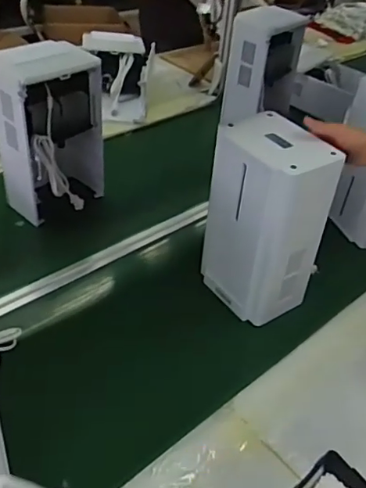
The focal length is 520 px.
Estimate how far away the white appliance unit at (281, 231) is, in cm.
97.0
